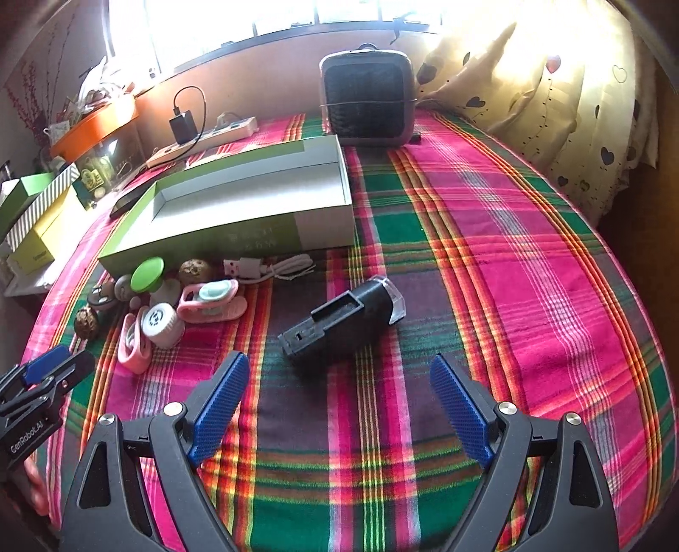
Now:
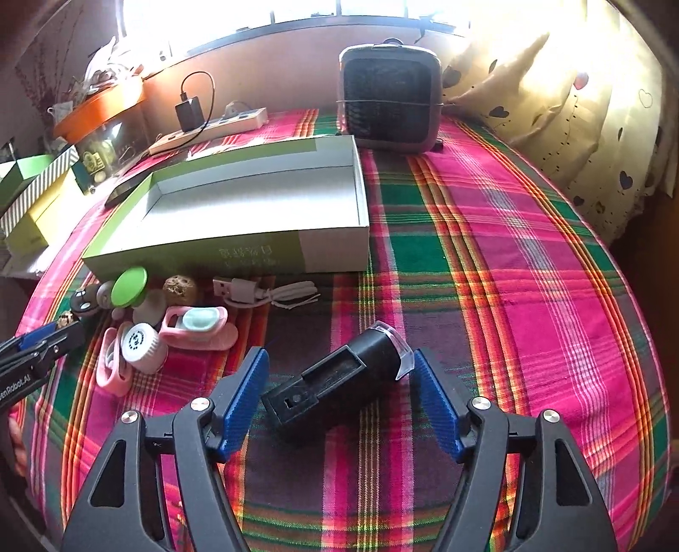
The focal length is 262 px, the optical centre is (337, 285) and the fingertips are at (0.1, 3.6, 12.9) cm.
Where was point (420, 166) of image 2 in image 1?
[399, 157]
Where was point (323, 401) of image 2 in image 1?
[329, 333]
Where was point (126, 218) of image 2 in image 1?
[136, 221]
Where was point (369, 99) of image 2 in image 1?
[349, 101]
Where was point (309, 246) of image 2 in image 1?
[304, 225]
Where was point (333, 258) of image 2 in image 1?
[325, 235]
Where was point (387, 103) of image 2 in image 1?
[365, 104]
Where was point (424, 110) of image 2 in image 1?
[399, 107]
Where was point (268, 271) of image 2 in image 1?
[269, 253]
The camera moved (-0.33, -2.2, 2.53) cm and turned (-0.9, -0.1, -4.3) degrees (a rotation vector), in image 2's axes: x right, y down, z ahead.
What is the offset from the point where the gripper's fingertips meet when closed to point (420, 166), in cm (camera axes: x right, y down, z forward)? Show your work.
Match in image 1: (399, 157)
Lens distortion: too large to triangulate
Estimated depth ~ 24.9 cm
Right of the camera ~ 8.9 cm
Down from the camera ~ -12.6 cm
From the fingertips = (right, down, depth) - fingertips = (8.9, -12.6, 24.9) - (0.1, 3.6, 12.9) = (8.8, -16.2, 12.0) cm
If I closed now, would that point be between the fingertips? no
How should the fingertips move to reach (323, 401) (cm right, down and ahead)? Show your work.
Match in image 1: (329, 333)
Lens distortion: too large to triangulate
Estimated depth ~ 9.4 cm
Right of the camera ~ -0.5 cm
Down from the camera ~ 4.5 cm
From the fingertips = (right, down, depth) - fingertips = (-0.5, 4.5, 9.4) - (0.1, 3.6, 12.9) = (-0.6, 0.9, -3.5) cm
If I closed now, would that point be between the fingertips? maybe
